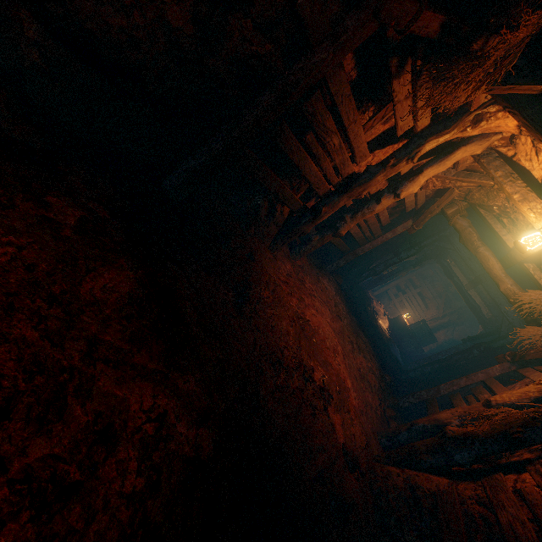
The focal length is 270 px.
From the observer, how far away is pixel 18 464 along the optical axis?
107cm

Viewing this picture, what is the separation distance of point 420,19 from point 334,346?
4556mm

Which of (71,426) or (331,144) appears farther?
(331,144)

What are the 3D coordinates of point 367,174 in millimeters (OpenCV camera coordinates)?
(1672, -1672, 4672)

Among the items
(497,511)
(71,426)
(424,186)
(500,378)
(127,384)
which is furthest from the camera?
(500,378)

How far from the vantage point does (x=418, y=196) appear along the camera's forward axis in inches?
268

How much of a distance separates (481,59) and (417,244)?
866 centimetres

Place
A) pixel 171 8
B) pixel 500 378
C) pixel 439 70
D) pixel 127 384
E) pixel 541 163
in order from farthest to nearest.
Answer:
1. pixel 500 378
2. pixel 541 163
3. pixel 439 70
4. pixel 171 8
5. pixel 127 384

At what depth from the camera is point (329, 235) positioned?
6.07 m

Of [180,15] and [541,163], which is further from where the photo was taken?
[541,163]

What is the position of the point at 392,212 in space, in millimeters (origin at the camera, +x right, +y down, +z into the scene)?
(3717, -1800, 8289)

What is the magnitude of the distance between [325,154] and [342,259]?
15.3ft

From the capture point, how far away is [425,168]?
5.29m

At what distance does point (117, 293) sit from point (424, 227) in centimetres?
1157

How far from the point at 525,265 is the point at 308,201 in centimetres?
511

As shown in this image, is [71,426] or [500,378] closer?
[71,426]

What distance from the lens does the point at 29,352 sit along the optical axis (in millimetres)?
1271

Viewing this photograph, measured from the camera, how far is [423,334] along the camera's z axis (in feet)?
48.6

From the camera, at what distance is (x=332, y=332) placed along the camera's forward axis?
5.43 meters

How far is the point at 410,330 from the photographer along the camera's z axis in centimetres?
1489

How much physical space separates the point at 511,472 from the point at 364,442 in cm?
173

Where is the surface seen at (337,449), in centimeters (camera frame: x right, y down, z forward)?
(85, 227, 345)

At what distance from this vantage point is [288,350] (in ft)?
12.1
